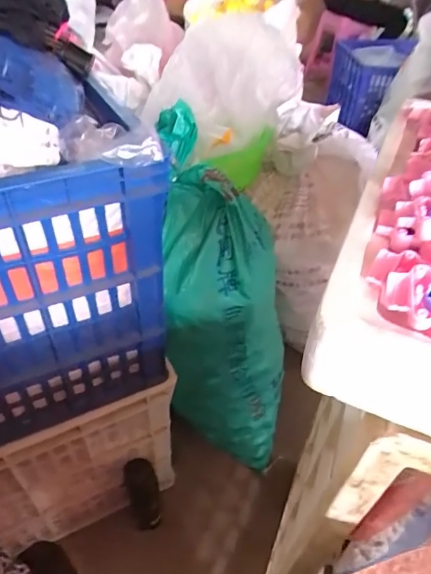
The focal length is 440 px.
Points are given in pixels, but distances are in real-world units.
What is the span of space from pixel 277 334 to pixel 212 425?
0.273 metres

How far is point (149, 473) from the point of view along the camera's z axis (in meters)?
0.904

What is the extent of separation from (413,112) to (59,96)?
41.9 cm

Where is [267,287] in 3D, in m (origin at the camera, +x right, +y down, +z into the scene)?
(0.104, 0.001, 0.861)

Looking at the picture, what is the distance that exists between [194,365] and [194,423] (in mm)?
231

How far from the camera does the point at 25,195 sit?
0.435 m

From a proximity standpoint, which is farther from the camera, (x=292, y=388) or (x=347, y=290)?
(x=292, y=388)

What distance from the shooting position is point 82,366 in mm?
648

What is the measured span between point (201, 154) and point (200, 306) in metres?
0.385

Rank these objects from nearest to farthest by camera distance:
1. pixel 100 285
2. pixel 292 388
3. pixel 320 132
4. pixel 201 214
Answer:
pixel 100 285
pixel 201 214
pixel 320 132
pixel 292 388

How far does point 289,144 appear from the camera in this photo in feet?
3.269

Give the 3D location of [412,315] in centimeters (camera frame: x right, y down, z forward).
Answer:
(10.6, 1.5, 23.4)

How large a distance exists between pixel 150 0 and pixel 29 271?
4.308ft

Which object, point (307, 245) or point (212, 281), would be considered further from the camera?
point (307, 245)

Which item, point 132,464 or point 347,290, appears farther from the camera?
point 132,464

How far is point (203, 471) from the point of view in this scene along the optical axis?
42.14 inches

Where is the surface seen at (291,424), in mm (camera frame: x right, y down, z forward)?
(236, 426, 1346)

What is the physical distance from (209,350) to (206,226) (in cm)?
24.9

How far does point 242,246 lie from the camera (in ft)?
2.507

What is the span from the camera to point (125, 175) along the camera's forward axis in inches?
18.52

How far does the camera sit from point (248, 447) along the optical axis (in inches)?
41.67

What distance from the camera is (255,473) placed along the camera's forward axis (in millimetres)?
1085

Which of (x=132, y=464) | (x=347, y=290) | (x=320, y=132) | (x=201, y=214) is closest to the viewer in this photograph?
(x=347, y=290)
